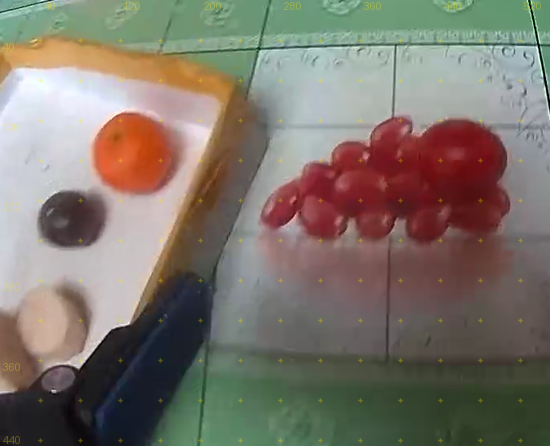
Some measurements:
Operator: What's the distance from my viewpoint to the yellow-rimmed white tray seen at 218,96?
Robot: The yellow-rimmed white tray seen at 218,96 sits about 0.179 metres away.
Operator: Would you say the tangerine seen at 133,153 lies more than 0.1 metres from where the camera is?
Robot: yep
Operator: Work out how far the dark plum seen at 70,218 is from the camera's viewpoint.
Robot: It's roughly 0.203 metres from the lens.
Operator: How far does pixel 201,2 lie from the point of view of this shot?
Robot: 0.258 metres.
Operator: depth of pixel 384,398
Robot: Pixel 384,398 sits about 0.162 metres away.
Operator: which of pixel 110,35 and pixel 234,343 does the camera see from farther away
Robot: Pixel 110,35.
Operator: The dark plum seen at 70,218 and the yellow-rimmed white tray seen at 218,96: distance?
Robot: About 0.085 metres apart.
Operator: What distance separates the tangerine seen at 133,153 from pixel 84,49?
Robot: Estimated: 0.057 metres.
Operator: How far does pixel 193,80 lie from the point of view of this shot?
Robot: Roughly 0.181 metres from the viewpoint.
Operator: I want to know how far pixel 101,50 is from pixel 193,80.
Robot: About 0.053 metres, straight-line.
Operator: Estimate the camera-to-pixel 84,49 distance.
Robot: Pixel 84,49 sits about 0.205 metres away.
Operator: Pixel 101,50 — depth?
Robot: Estimated at 0.199 metres.
